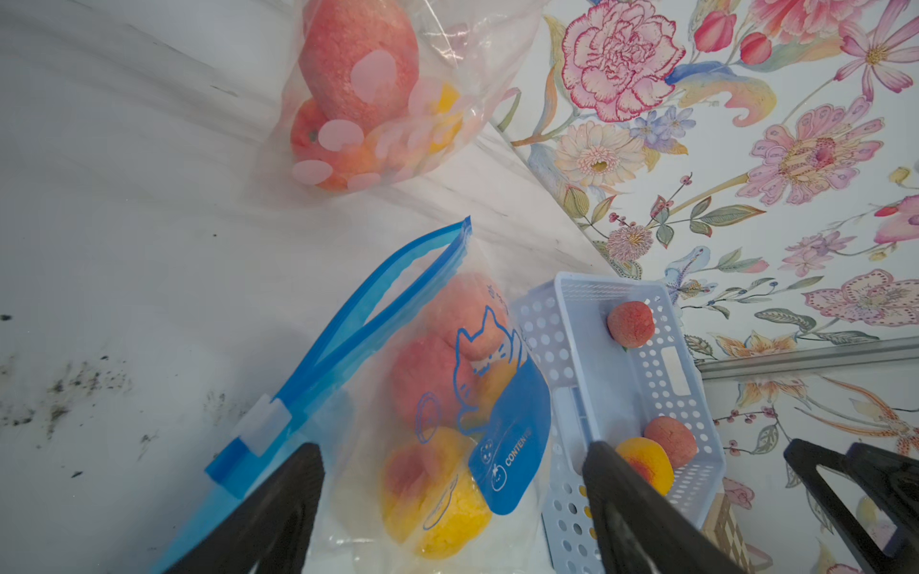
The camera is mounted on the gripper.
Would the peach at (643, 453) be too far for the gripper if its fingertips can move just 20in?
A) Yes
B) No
B)
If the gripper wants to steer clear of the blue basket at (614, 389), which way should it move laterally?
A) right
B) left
B)
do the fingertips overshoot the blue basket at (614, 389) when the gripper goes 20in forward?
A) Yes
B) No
A)
